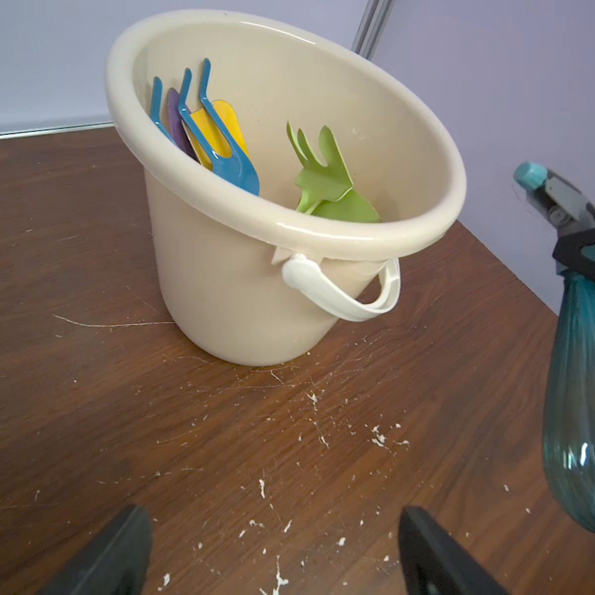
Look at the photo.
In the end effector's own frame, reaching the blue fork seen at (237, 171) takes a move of 0.025 metres left, 0.067 metres up and 0.218 metres forward.
